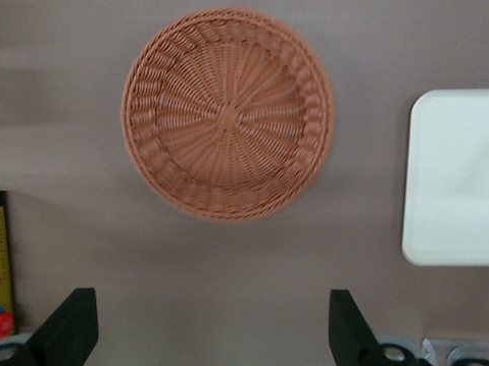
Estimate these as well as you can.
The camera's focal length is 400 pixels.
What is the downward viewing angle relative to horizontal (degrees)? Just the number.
76
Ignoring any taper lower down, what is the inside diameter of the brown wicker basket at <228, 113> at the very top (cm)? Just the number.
27
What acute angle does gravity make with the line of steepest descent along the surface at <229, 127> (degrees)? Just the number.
89
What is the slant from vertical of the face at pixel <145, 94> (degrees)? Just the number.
37
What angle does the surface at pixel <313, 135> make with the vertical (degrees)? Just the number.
37
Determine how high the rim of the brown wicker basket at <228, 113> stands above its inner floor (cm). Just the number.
5
